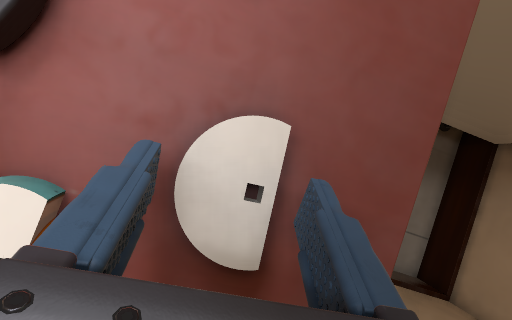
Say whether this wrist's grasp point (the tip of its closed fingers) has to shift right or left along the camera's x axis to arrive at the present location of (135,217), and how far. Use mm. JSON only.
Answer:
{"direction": "left", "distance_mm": 33}

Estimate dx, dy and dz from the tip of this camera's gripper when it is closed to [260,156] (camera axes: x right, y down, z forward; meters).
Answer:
(0.014, -0.014, 0.021)

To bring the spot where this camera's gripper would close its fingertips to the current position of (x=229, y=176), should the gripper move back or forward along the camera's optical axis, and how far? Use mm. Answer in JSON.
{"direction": "forward", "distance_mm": 19}

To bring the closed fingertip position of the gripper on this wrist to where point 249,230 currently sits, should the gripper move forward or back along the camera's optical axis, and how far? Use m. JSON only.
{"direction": "forward", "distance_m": 0.021}

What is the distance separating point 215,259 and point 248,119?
0.079 metres

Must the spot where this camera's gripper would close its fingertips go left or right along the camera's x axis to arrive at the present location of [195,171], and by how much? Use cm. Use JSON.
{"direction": "left", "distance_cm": 2.1}

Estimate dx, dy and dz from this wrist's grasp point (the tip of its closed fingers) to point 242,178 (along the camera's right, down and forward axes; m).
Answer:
(0.004, -0.002, 0.020)

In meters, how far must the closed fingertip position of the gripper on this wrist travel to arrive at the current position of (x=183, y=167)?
0.032

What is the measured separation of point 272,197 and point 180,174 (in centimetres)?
5.2

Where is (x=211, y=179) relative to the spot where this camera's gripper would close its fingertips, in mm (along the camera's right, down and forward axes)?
(-12, -2, 17)

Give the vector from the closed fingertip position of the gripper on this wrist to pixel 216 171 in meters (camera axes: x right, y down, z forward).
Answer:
(-0.010, -0.006, 0.018)

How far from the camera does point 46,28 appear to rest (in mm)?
172

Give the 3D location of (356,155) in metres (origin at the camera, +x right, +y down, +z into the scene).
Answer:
(0.064, -0.003, 0.200)

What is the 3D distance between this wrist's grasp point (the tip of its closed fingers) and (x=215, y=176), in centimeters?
2.1

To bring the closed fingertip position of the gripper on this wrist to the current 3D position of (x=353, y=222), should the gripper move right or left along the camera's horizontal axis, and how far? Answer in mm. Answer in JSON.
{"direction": "right", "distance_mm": 50}

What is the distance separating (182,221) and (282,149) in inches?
2.64

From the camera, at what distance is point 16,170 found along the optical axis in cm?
17.1

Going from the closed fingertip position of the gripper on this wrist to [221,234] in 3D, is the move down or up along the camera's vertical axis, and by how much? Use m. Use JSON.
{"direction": "down", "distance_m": 0.028}

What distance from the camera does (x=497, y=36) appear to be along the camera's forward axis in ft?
1.573

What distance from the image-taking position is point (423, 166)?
8.15 inches
